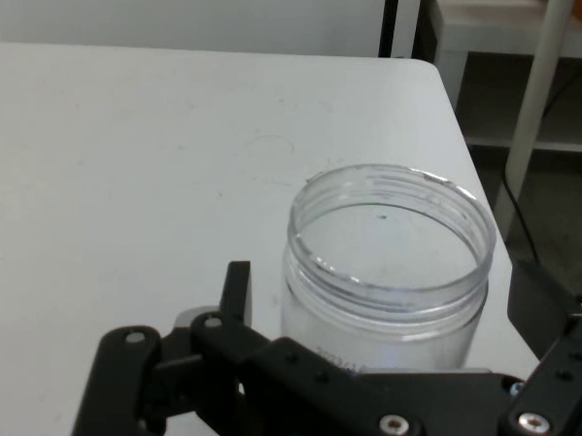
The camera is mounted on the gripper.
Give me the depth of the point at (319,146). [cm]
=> 55.1 centimetres.
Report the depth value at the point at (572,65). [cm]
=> 134.1 centimetres.
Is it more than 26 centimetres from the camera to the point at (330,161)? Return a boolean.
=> True
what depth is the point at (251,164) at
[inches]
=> 20.6 inches.
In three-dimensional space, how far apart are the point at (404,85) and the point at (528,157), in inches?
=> 23.0 inches.
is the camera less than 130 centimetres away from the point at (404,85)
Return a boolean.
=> True
